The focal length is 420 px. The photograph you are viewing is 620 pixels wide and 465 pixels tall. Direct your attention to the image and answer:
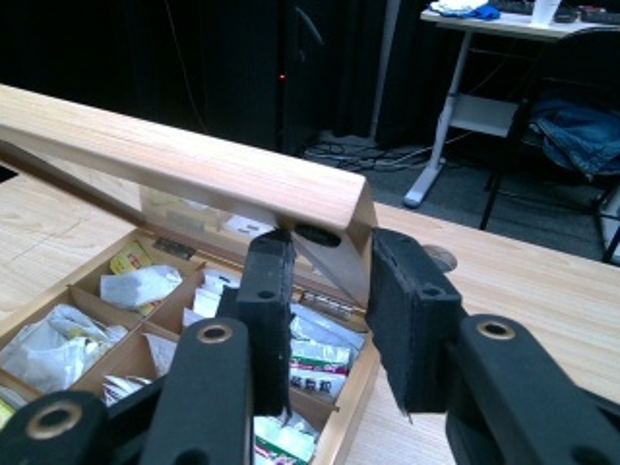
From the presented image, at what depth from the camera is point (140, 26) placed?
134.2 centimetres

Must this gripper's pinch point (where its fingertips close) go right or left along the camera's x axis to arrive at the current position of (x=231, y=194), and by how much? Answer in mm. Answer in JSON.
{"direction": "left", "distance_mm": 22}

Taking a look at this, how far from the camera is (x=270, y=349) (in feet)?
0.246

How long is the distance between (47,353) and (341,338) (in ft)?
0.616

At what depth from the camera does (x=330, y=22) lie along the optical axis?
2038mm

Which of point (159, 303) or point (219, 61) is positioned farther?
point (219, 61)

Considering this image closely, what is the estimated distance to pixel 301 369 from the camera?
0.258 meters

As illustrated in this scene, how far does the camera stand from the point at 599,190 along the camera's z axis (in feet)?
6.638

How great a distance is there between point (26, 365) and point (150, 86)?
4.614 ft

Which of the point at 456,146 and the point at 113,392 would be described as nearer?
the point at 113,392

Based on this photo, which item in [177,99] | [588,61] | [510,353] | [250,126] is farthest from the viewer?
[250,126]

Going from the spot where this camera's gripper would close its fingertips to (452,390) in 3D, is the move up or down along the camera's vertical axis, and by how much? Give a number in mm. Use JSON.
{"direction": "down", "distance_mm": 19}

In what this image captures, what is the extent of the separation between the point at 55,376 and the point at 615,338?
46.2 centimetres

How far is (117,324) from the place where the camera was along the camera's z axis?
11.25 inches

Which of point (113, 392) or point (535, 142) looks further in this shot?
point (535, 142)

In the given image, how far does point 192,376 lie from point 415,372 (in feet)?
0.134

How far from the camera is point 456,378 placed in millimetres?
74

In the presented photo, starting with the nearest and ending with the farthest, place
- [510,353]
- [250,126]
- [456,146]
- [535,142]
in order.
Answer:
[510,353] → [535,142] → [250,126] → [456,146]

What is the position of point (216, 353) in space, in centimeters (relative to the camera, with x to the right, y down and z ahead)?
(-1.4, 1.8, 6.3)

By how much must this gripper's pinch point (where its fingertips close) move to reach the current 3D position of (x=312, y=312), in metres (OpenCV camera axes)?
(-0.003, 0.047, 0.180)

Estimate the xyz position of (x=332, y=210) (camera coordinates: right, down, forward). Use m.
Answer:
(0.005, -0.005, 0.087)

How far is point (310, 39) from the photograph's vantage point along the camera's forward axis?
185.1 centimetres

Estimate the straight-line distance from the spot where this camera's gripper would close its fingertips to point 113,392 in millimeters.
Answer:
195

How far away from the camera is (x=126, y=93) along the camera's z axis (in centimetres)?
140.6

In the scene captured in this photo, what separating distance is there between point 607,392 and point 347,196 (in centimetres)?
37.5

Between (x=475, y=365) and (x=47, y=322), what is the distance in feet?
0.967

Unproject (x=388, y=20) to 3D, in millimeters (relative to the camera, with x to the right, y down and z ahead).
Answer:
(402, -1091, 2172)
